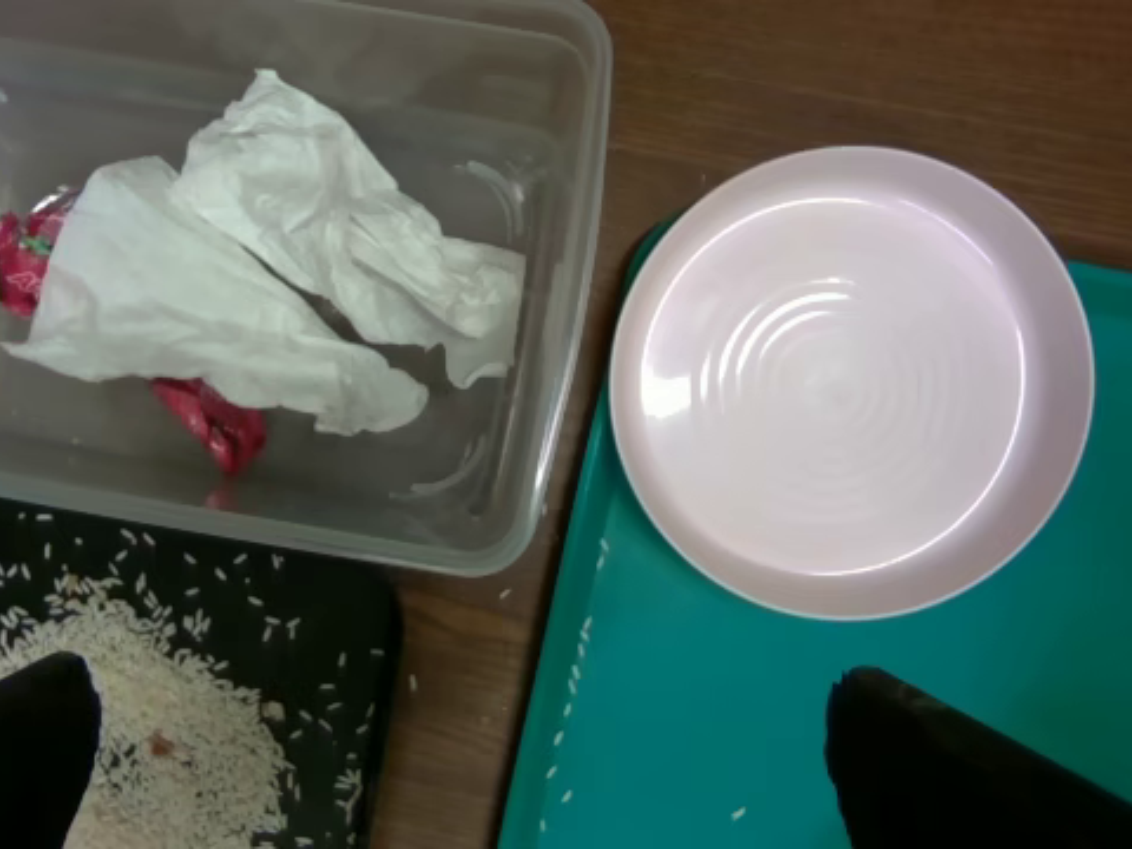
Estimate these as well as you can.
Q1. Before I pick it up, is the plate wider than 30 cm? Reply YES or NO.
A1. NO

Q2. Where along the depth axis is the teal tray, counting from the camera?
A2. 32 cm

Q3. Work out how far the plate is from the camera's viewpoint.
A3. 32 cm

